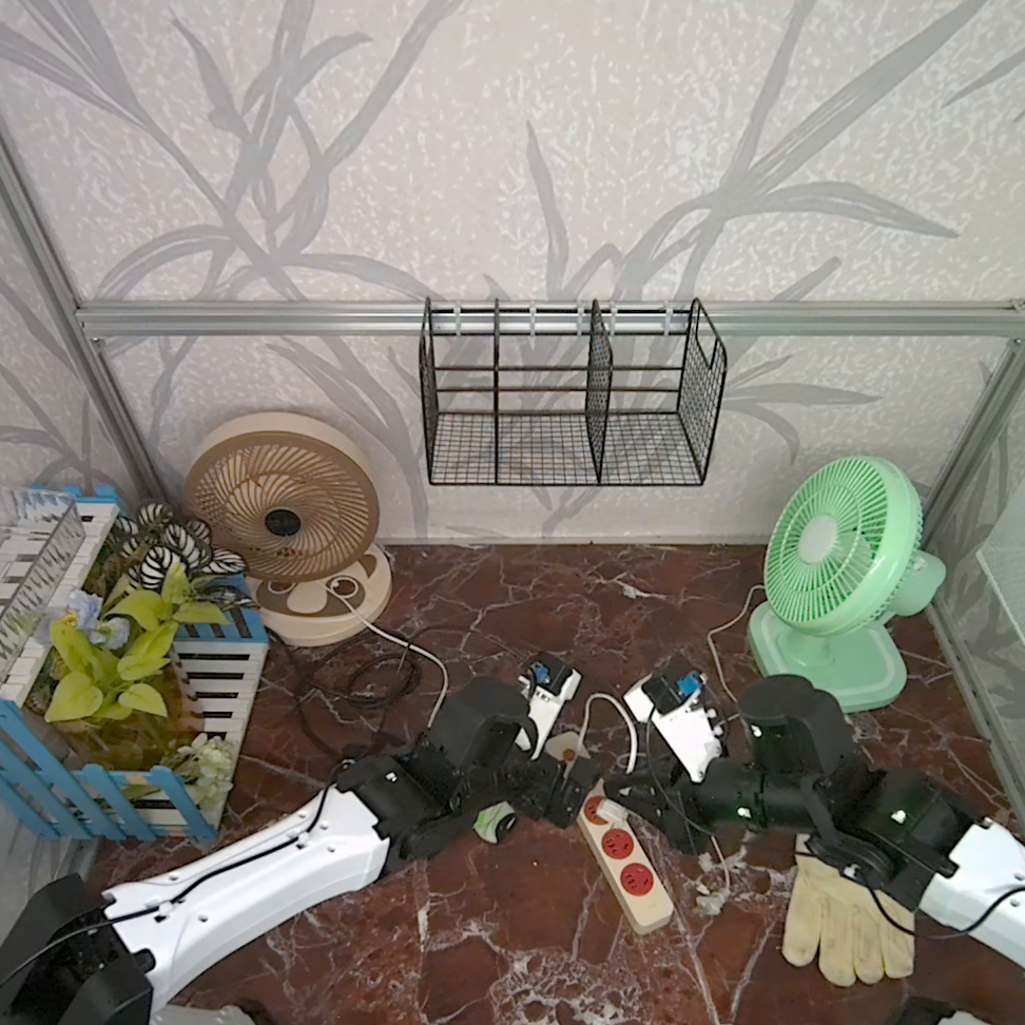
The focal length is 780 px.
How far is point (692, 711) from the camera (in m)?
0.64
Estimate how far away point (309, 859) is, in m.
0.52
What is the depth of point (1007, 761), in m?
1.04
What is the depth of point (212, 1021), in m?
0.60
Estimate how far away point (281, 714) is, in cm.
103.1
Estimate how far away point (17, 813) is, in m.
0.87
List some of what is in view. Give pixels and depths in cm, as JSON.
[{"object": "blue white wooden crate", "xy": [82, 692], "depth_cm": 74.6}, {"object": "beige desk fan", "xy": [289, 499], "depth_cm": 93.6}, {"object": "green potted plant", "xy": [107, 653], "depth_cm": 81.7}]
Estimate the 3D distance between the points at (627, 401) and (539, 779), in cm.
59.4
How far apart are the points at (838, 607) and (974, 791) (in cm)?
33.0
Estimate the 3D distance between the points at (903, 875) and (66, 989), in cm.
52.7
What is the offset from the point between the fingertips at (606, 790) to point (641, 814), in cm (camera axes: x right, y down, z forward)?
2.7, 1.4, -3.0
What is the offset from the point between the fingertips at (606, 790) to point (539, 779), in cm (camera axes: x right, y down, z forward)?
-6.2, -1.0, -0.2
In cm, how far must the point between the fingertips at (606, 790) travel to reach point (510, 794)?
9.0
